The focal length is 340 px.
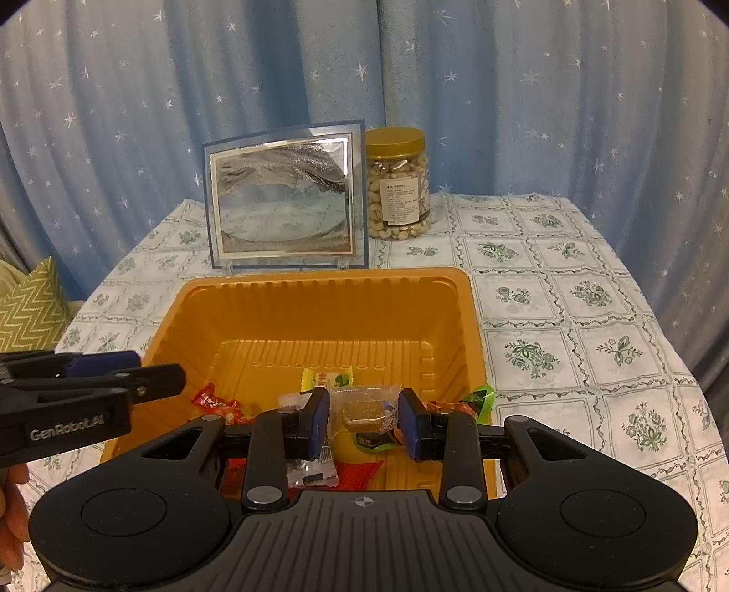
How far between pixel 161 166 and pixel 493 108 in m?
0.67

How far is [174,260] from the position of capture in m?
0.49

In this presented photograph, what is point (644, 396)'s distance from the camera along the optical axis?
8.95 inches

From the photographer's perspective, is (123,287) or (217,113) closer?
(123,287)

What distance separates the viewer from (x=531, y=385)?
266 mm

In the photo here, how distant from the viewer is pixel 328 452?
20.9 centimetres

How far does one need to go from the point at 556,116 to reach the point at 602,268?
28.6 cm

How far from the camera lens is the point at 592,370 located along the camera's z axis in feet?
0.86

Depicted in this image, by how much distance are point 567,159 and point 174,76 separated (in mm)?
736

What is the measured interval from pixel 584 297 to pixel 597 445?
18.1 centimetres

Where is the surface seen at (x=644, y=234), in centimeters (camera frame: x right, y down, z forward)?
(64.9, -18.6, 56.9)

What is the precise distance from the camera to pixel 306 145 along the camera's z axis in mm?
352

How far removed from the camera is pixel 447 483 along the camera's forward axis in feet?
0.20

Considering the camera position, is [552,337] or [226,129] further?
[226,129]

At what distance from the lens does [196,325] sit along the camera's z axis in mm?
309

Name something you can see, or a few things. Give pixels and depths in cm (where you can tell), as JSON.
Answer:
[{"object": "clear packet", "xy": [364, 407]}, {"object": "orange plastic tray", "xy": [319, 278], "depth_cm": 29.0}, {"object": "green zigzag cushion", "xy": [32, 305]}]

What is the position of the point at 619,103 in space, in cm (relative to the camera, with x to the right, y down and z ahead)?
(50.2, -41.4, 42.4)

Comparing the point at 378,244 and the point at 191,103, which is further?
the point at 191,103
